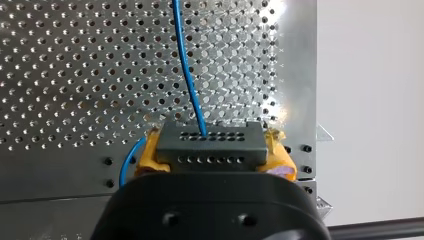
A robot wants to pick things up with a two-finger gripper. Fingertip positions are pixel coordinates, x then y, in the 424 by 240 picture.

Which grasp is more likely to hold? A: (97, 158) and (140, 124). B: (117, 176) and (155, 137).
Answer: B

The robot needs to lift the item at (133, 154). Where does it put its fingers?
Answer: [[121, 147], [141, 159]]

